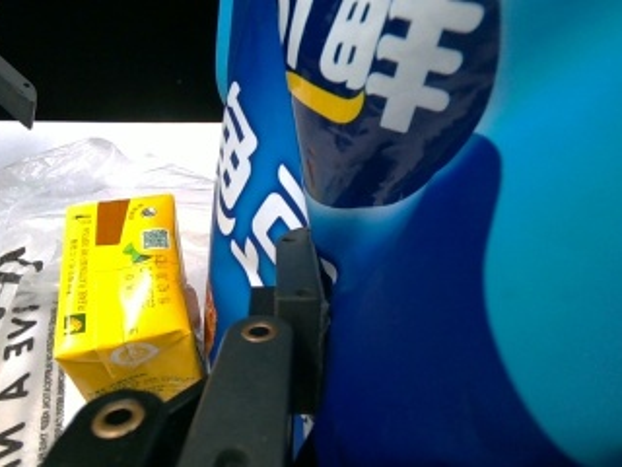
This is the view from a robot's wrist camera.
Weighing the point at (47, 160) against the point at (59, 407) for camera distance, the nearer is the point at (59, 407).
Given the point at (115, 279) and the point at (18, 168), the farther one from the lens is the point at (18, 168).
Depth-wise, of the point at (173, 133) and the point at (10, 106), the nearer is the point at (10, 106).
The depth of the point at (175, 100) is 101.9 centimetres.
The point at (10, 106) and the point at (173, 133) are 14.7 centimetres apart.
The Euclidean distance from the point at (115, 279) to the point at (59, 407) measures 11.9 centimetres.
